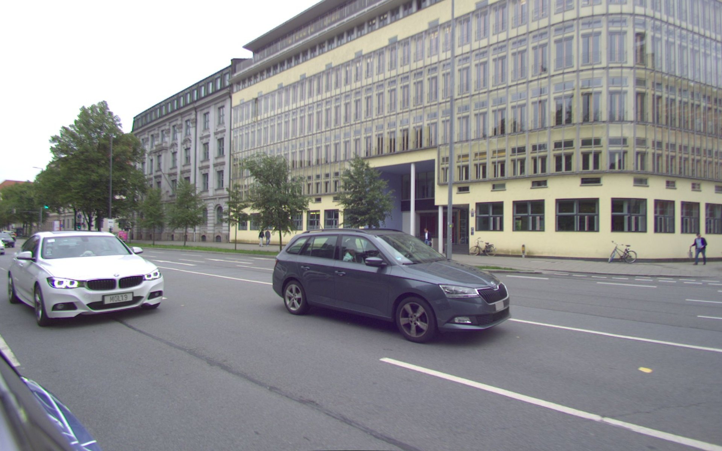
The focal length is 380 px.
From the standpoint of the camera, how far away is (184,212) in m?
36.8

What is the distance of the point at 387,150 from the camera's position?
3099cm

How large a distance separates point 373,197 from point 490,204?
31.7 ft

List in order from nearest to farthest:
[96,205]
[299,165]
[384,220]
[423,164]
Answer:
[384,220] < [423,164] < [299,165] < [96,205]

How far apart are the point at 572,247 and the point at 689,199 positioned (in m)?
8.25

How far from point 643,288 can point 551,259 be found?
11.6 meters

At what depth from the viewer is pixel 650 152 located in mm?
21760

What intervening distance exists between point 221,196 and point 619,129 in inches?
1648

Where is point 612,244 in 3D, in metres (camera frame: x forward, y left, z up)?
(21.34, -14.63, -1.09)

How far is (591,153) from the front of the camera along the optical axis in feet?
71.7

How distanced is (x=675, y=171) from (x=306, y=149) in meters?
28.8

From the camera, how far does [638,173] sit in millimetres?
21475

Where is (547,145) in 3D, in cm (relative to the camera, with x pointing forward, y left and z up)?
(2400, -1230, 489)

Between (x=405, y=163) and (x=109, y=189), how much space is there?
146 ft

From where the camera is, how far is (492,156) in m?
25.1

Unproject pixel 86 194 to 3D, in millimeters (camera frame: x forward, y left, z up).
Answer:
(50268, 36029, 3939)

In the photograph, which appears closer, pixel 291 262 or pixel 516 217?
pixel 291 262

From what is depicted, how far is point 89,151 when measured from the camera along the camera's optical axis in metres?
48.7

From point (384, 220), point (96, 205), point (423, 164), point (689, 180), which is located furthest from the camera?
point (96, 205)

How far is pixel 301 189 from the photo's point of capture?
26186mm

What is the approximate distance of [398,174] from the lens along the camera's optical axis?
35.4 metres

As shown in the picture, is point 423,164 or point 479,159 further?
point 423,164

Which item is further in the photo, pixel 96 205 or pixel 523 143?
pixel 96 205
